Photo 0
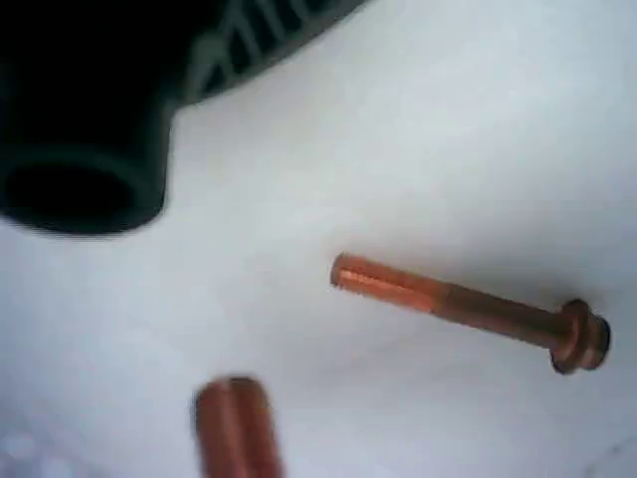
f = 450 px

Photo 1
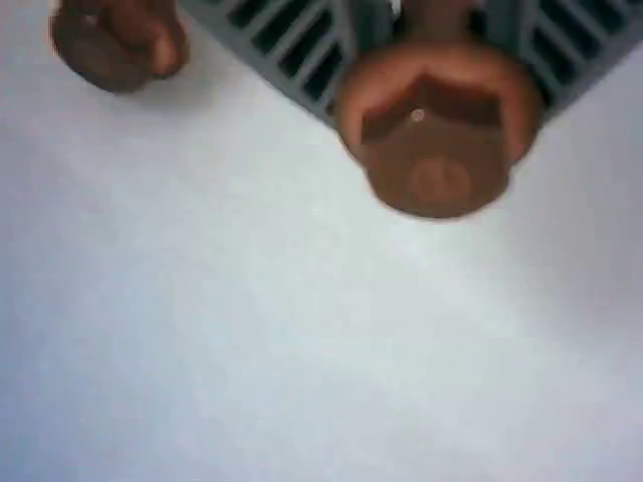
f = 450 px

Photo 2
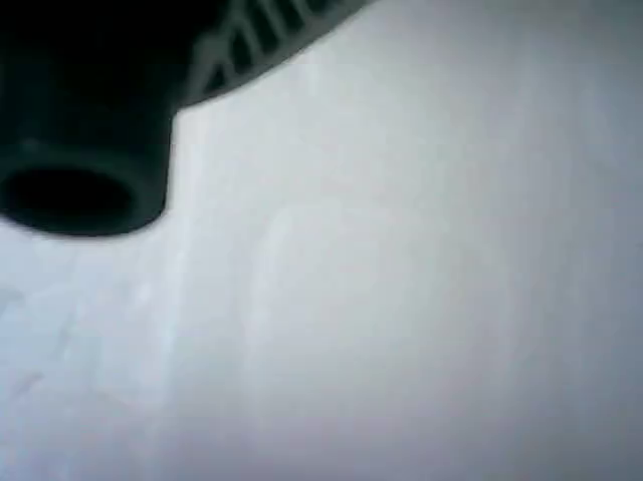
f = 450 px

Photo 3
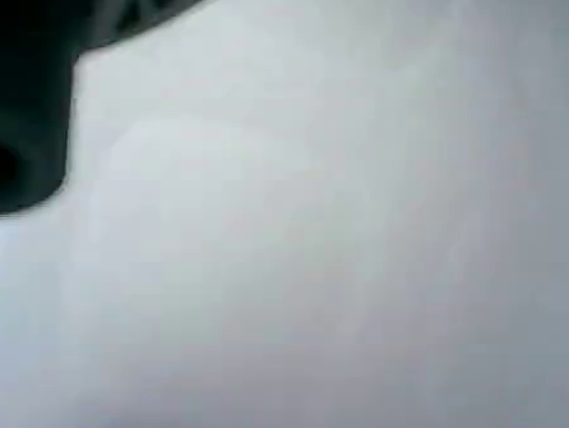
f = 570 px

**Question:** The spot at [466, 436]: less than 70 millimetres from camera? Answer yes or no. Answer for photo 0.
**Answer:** no

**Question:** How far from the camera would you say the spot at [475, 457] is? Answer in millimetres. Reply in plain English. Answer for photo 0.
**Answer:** It's about 164 millimetres away.

